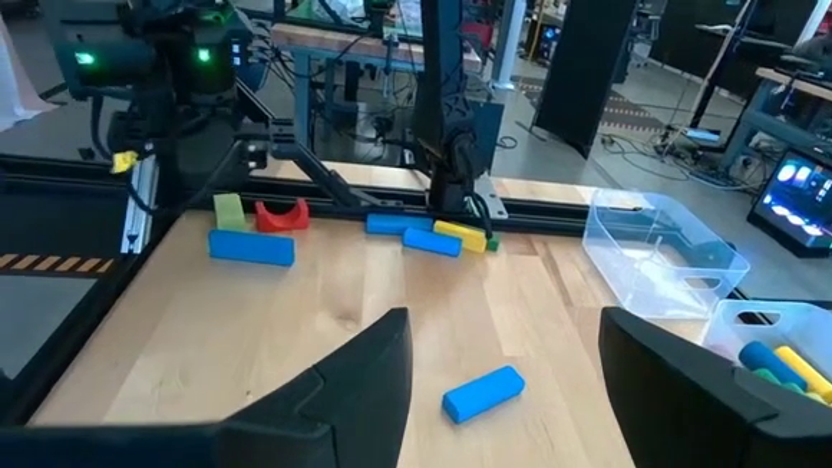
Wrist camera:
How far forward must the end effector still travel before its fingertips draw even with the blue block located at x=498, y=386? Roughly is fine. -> 10 inches
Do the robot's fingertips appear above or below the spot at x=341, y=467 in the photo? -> above
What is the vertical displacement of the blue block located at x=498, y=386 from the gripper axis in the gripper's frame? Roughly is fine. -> 8 inches down
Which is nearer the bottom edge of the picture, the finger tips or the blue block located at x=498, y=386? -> the blue block located at x=498, y=386
